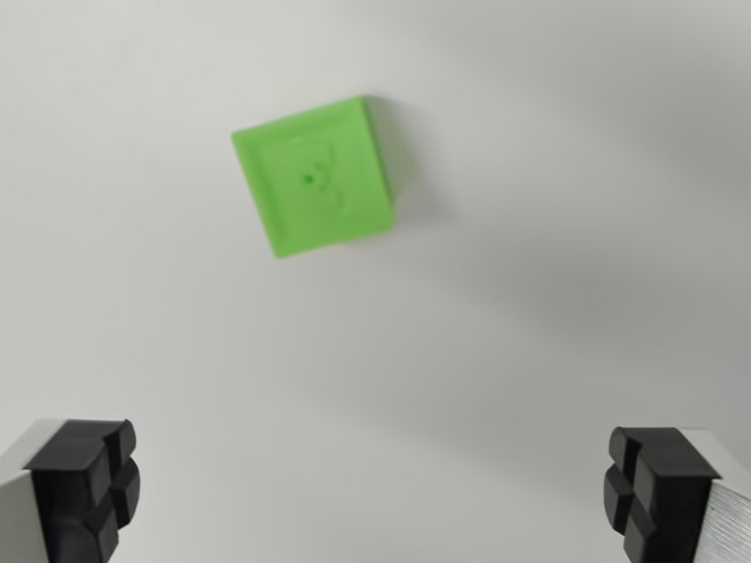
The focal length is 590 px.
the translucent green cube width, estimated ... 0.055 m
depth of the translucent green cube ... 0.248 m
